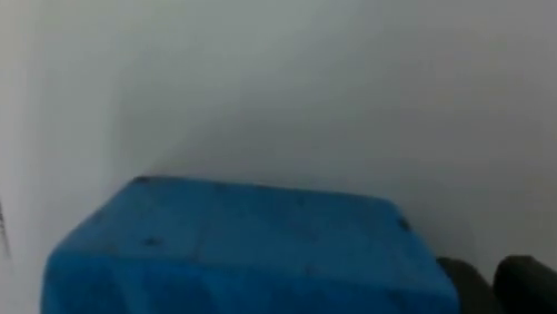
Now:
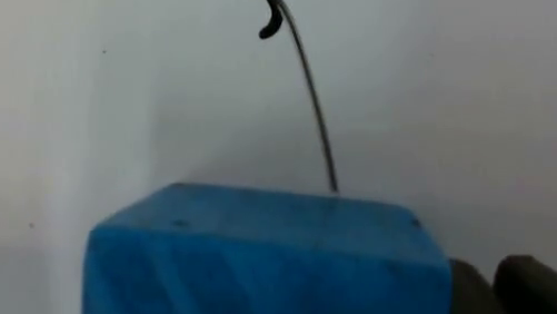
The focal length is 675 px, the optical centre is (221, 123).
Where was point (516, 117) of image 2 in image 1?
[172, 90]
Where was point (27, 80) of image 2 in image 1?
out of view
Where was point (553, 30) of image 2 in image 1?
[197, 0]
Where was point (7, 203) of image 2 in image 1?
out of view
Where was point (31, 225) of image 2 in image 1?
out of view
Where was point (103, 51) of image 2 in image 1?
out of view
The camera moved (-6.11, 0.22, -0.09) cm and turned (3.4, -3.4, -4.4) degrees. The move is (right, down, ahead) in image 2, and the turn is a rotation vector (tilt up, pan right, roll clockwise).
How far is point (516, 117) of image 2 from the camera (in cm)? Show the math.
In image 1: (172, 90)
Lens distortion: small
Corrected for the turn = (172, 90) rotated by (-3.4, 3.4, 4.4) degrees = (213, 128)
Parallax in x = 213 - 516 = -303 px
Pixels from centre = 213 - 221 = -8 px
Depth = (focal length * move right - pixels from centre * move ahead) / parallax = (675 * (-6.11) - (-8) * (-0.09)) / (-303) = (-4124.25 - 0.72) / (-303) = -4124.97 / (-303) = 13.6 cm
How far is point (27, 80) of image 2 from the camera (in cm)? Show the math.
In image 1: out of view, so can't triangulate
Estimated depth ~ 15.7 cm
